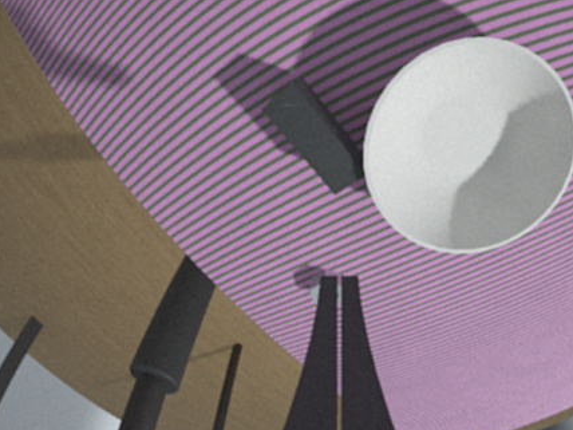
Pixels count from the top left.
Identify whichever of the bowl @ column 470, row 145 and pixel column 197, row 370 lies farther from the camera. Pixel column 197, row 370 sits farther back.
Which of these is closer to the viewer: pixel column 330, row 245 or the block @ column 316, row 135? Going with the block @ column 316, row 135.
Is it pixel column 526, row 16 or pixel column 76, row 134 that's farther from the camera? Pixel column 76, row 134.
